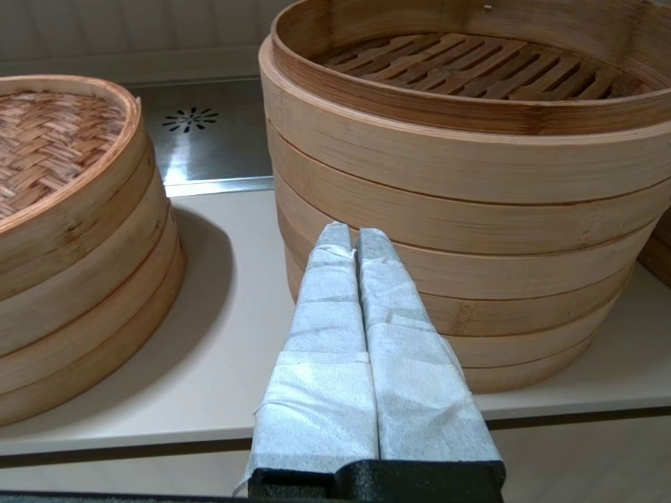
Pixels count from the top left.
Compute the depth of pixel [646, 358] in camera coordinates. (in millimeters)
348 millimeters
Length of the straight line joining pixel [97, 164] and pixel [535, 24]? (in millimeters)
350 millimeters
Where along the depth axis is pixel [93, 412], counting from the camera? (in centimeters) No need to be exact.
32 centimeters
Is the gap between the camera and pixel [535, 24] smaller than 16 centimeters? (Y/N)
N
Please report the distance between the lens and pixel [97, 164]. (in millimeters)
291 millimeters
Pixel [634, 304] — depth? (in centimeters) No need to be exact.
38 centimeters
